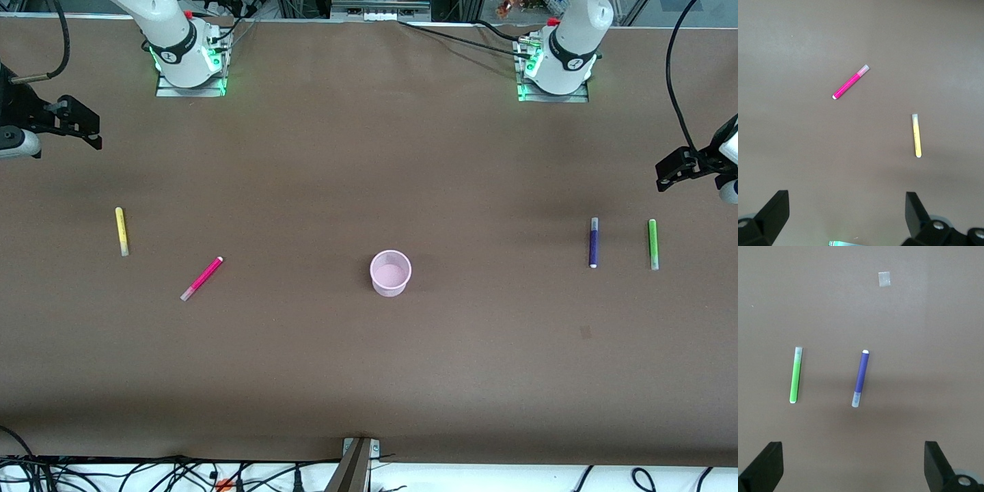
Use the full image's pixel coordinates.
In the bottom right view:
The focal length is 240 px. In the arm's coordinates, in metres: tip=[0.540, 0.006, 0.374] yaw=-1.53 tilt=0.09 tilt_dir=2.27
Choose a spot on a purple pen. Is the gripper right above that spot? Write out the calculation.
Purple pen: pixel (862, 378)
Going straight down, the gripper lands at: (877, 359)
Error right in the image ≈ -0.035 m
Error up in the image ≈ -0.044 m
Image right, in the arm's axes = (cos(yaw), sin(yaw)) = (cos(-1.53), sin(-1.53)) = (0.041, -0.999)
Image up, in the arm's axes = (-sin(yaw), cos(yaw)) = (0.999, 0.041)
Move = error right * image right + error up * image up = -0.035 * (0.041, -0.999) + (-0.044) * (0.999, 0.041) = (-0.045, 0.033) m
Goal = tip + move = (0.540, 0.006) + (-0.045, 0.033) = (0.495, 0.039) m
Length of the move = sqrt((-0.045)^2 + 0.033^2) = 0.056 m
Lined up (within 0.02 m)? 0.056 >= 0.02, so no
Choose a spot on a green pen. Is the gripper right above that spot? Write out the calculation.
Green pen: pixel (795, 375)
Going straight down, the gripper lands at: (877, 359)
Error right in the image ≈ -0.187 m
Error up in the image ≈ -0.036 m
Image right, in the arm's axes = (cos(yaw), sin(yaw)) = (cos(-1.53), sin(-1.53)) = (0.041, -0.999)
Image up, in the arm's axes = (-sin(yaw), cos(yaw)) = (0.999, 0.041)
Move = error right * image right + error up * image up = -0.187 * (0.041, -0.999) + (-0.036) * (0.999, 0.041) = (-0.044, 0.185) m
Goal = tip + move = (0.540, 0.006) + (-0.044, 0.185) = (0.496, 0.191) m
Length of the move = sqrt((-0.044)^2 + 0.185^2) = 0.190 m
Lined up (within 0.02 m)? 0.190 >= 0.02, so no
